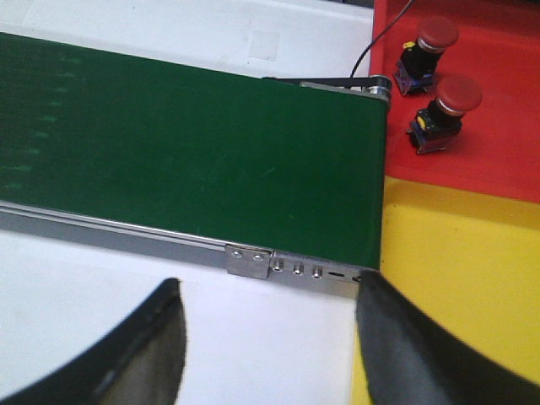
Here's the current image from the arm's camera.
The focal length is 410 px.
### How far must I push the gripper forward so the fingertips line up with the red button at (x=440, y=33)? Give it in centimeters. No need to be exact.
Approximately 32 centimeters

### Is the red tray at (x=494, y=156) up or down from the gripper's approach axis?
Down

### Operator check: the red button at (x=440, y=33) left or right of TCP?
Right

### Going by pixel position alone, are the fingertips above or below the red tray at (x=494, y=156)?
Below

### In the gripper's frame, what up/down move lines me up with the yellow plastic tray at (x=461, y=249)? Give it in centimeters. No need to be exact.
Down 11 centimeters

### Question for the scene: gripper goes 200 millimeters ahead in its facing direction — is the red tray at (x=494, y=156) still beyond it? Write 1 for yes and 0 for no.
1

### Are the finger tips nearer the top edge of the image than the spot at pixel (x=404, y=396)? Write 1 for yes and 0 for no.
1

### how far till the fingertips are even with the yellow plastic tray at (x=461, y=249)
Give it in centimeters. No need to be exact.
Approximately 24 centimeters

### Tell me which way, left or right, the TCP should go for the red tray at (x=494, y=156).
Right

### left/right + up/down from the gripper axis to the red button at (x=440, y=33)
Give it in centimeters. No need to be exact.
Right 15 centimeters, up 7 centimeters

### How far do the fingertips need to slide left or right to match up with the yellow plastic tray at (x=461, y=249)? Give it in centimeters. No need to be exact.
Right 17 centimeters

